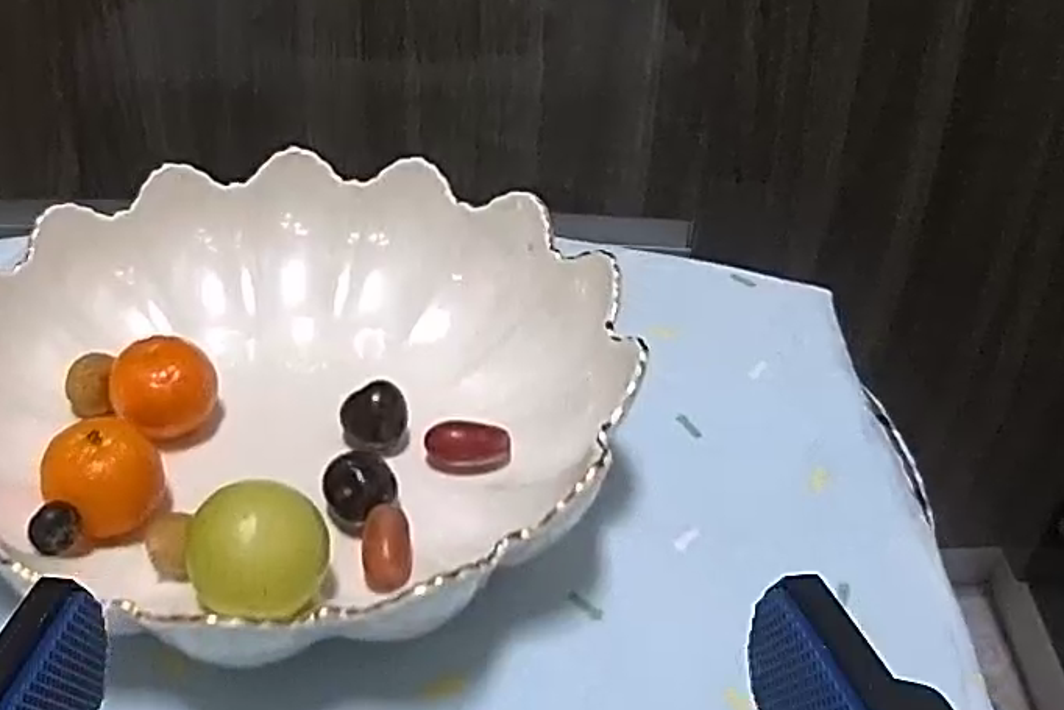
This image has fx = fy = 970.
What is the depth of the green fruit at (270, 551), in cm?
31.2
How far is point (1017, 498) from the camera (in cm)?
78.1
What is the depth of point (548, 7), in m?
0.592
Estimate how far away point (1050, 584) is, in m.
0.750
